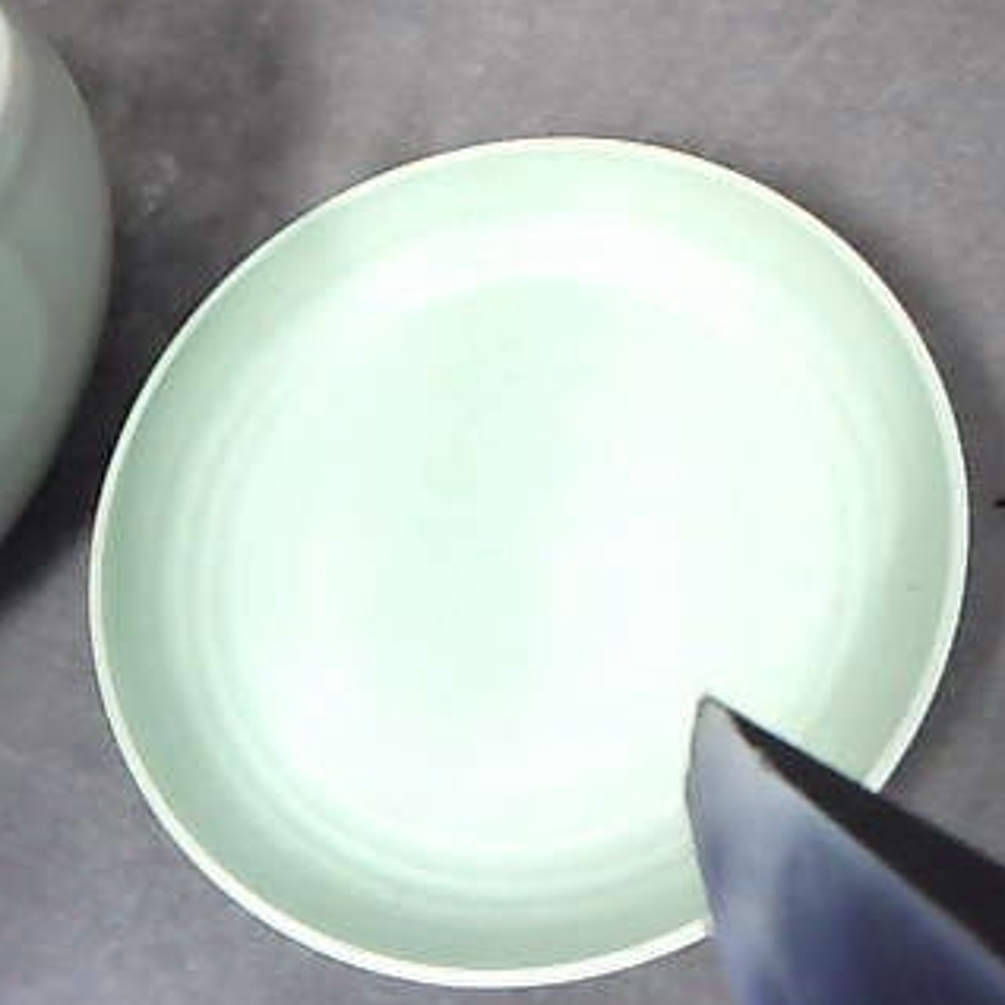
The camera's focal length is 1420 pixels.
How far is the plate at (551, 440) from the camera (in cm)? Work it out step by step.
Physical size ~ 19.7 cm
Edges: (182, 843), (865, 266)
Size in pixels = sqrt((865 - 182)**2 + (843 - 266)**2) = 894 px
Depth = focal length * physical size / size in pixels = 1420 * 19.7 / 894 = 31.3 cm
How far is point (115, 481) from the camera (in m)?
0.361
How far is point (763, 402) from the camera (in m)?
0.327
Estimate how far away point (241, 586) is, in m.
0.363
